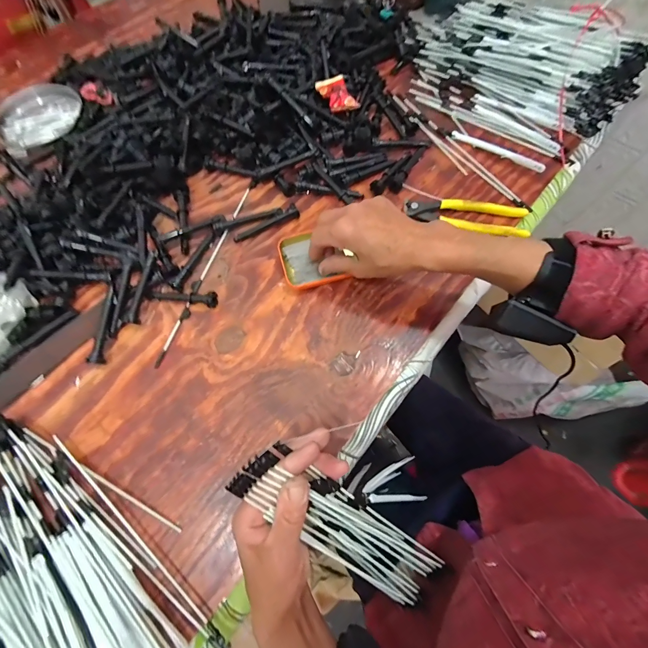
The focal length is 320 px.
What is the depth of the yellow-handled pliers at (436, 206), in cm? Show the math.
Edge pixels: (406, 214), (528, 231)
Actual size across the view ≈ 16.5 cm
Size in the image = sqrt((528 - 406)^2 + (231 - 214)^2) = 123 px
Depth = focal length * actual size / size in the image = 320 * 16.5 / 123 = 42.9 cm
